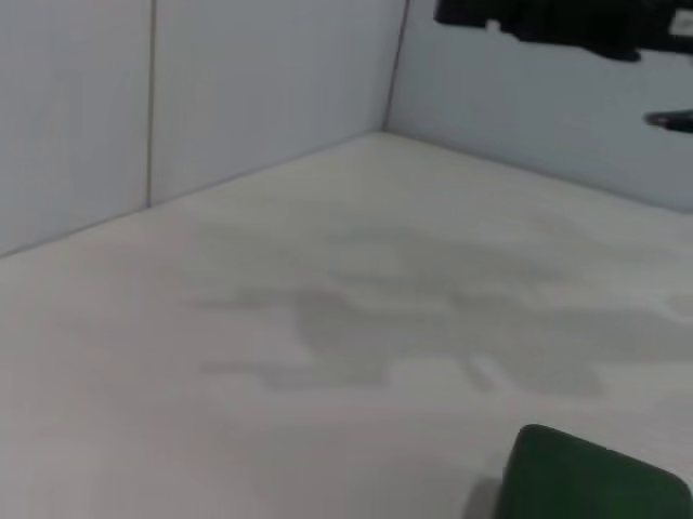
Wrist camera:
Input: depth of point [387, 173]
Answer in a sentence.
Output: Point [387, 173] sits 0.639 metres from the camera.
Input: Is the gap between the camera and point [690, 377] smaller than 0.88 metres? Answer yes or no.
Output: yes
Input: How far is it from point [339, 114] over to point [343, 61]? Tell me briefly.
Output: Straight-line distance, point [339, 114] to point [343, 61]: 0.054 metres.
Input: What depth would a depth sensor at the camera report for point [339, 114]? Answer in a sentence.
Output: Looking through the camera, point [339, 114] is about 0.683 metres away.
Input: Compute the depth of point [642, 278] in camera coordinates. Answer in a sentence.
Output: Seen from the camera, point [642, 278] lies at a depth of 0.503 metres.
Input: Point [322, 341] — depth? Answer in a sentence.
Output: Point [322, 341] sits 0.350 metres from the camera.
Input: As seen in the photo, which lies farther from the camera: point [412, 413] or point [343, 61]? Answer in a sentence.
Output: Between point [412, 413] and point [343, 61], the one lying at greater depth is point [343, 61].
